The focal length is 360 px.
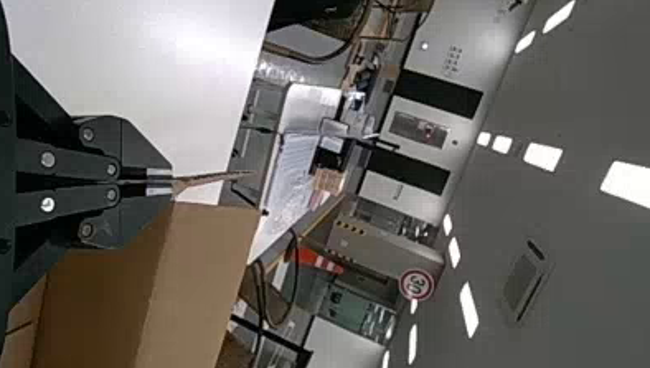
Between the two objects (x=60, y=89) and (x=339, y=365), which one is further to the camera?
(x=339, y=365)

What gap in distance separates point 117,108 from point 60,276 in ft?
0.486

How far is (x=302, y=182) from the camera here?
52.70 inches

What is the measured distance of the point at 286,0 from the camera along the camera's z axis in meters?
1.108

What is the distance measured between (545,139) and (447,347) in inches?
132.84

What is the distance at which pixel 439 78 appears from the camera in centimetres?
940.1

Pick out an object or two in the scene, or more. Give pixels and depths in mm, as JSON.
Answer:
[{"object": "box wall", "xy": [192, 274], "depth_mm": 267}]

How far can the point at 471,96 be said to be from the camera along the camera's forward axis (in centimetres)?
930.9

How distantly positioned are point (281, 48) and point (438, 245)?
9.168 meters

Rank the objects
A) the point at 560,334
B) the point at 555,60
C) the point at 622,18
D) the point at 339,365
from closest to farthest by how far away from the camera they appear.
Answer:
the point at 560,334, the point at 622,18, the point at 555,60, the point at 339,365

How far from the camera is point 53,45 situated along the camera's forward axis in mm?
245

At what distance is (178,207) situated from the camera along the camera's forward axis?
242 mm

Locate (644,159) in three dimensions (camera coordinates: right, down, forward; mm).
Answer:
(2437, -190, 2769)

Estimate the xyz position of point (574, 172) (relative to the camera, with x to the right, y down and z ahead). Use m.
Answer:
(2.580, -0.120, 3.726)

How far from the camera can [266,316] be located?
1805mm

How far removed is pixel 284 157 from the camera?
3.594 feet

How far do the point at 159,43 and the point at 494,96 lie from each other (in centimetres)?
1008.8

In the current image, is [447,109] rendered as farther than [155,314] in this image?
Yes
